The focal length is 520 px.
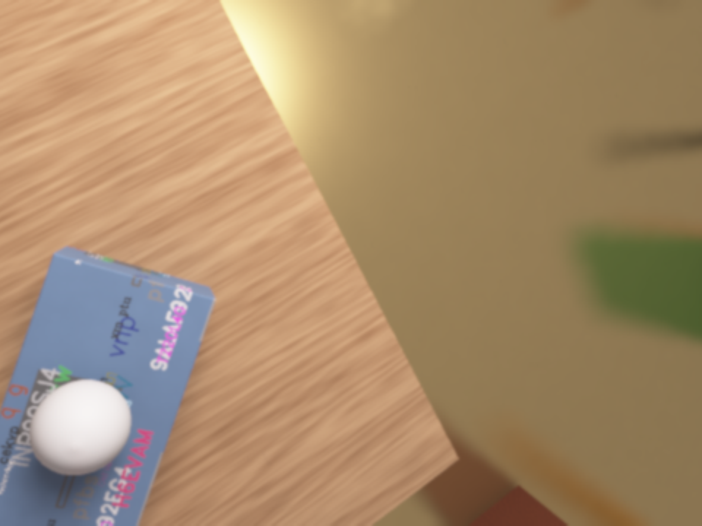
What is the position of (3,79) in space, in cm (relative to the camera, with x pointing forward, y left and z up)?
(35.8, 24.0, 12.7)

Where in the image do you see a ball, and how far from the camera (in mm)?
[79, 427], 300 mm

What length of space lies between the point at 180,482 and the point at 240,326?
0.461 ft

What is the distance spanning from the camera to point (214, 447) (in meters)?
0.441

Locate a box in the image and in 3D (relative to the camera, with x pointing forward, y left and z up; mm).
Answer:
[108, 344], at (351, 164, -55)

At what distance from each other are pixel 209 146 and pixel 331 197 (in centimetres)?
92.9

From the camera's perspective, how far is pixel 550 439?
1689mm

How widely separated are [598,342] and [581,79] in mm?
830

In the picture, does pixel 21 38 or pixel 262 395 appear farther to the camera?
pixel 262 395

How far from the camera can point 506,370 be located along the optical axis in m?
1.594

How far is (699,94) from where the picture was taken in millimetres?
1724

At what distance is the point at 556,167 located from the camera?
156.3 cm

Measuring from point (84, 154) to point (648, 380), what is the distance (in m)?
1.942

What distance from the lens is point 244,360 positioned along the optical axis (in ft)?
1.447

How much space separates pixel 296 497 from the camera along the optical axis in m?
0.473

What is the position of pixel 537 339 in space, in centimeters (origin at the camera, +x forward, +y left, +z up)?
(162.0, -57.8, -23.9)

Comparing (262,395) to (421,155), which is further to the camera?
(421,155)

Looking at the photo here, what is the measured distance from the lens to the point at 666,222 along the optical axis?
174.4 centimetres
